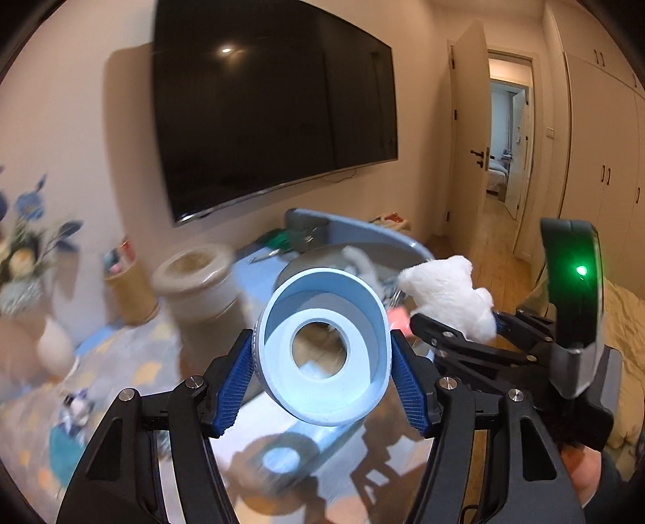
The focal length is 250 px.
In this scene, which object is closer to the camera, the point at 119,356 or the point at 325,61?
the point at 119,356

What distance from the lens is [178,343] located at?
341 millimetres

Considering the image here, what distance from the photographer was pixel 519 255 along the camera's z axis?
201.3 cm

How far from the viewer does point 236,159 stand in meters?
0.441

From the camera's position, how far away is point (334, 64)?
53.3 centimetres

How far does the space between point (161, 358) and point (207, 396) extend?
1.109 feet

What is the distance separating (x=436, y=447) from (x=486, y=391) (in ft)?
0.219

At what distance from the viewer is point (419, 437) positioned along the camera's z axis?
211mm

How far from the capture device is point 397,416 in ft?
0.785

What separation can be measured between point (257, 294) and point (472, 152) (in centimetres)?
185.1

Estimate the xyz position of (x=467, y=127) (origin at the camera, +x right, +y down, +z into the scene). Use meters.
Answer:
(1.158, -1.114, 1.460)

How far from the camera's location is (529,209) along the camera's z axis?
1.758 metres

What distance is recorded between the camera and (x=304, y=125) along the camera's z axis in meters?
0.544

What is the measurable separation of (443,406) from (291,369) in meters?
0.066

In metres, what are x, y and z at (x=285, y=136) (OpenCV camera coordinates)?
(-0.079, -0.305, 0.511)

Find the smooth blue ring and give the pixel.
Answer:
(323, 351)

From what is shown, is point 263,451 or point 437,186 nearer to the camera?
point 263,451
